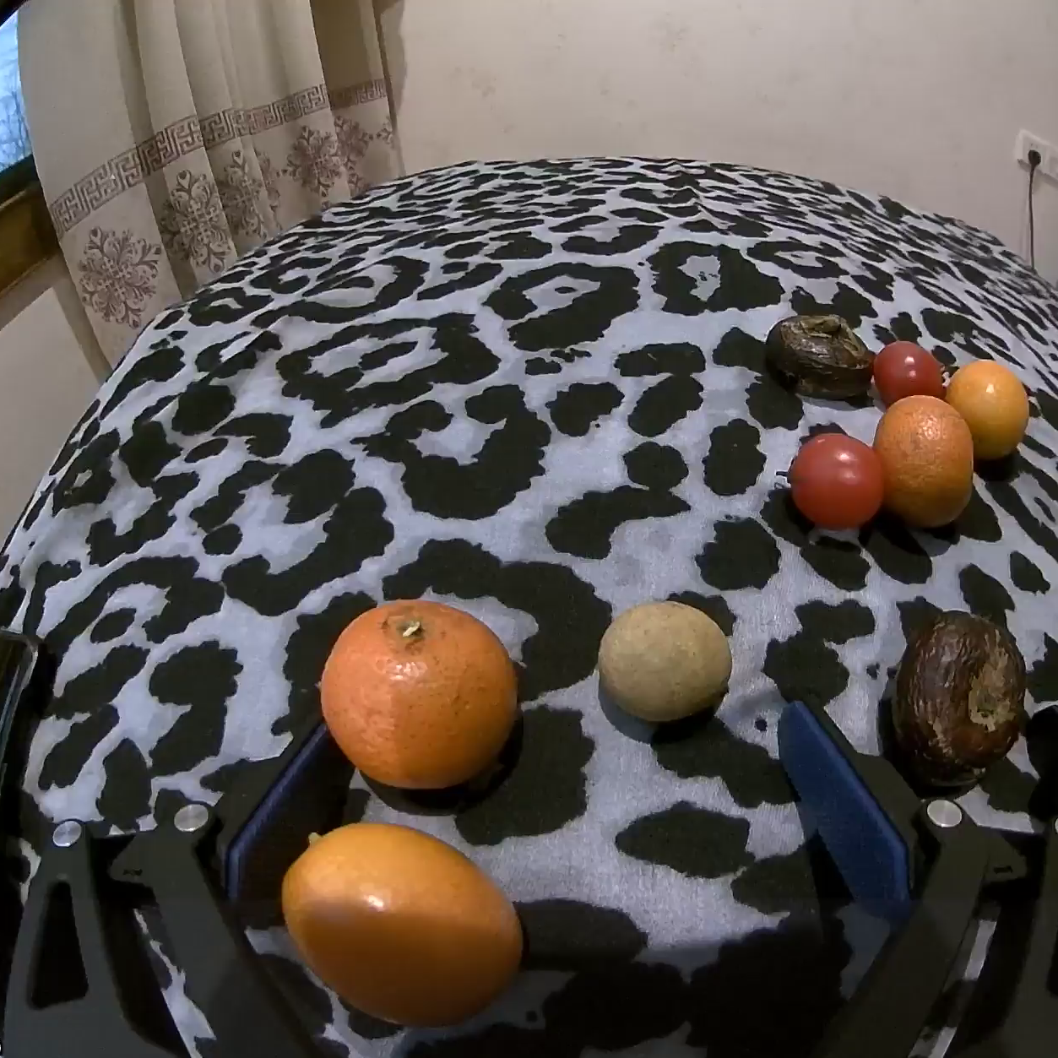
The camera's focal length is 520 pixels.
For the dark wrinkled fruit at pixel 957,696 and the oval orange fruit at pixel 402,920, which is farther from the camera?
The farther one is the dark wrinkled fruit.

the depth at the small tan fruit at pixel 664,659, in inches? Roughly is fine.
Around 4 in.

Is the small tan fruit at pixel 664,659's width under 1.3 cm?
no

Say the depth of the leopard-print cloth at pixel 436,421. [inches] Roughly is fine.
Close to 7 in.

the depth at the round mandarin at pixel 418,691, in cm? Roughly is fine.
The round mandarin at pixel 418,691 sits about 9 cm away.

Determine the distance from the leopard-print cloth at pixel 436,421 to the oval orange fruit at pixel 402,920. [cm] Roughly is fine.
I get 15 cm.

